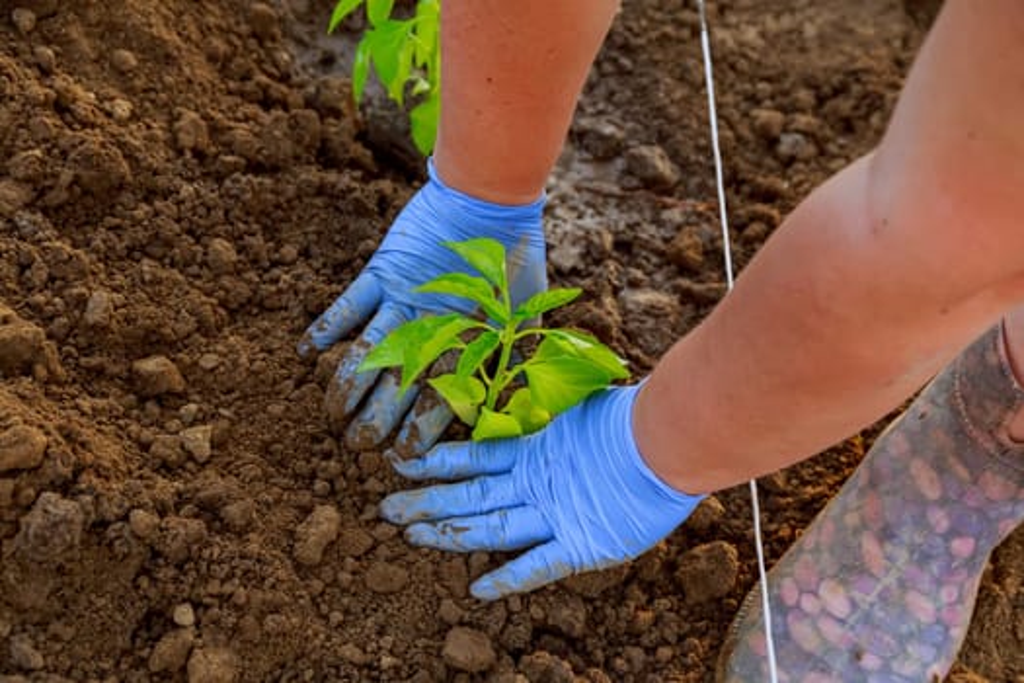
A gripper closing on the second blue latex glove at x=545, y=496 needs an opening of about 90 millimetres.
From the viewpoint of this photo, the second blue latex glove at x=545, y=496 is 1090 millimetres away.
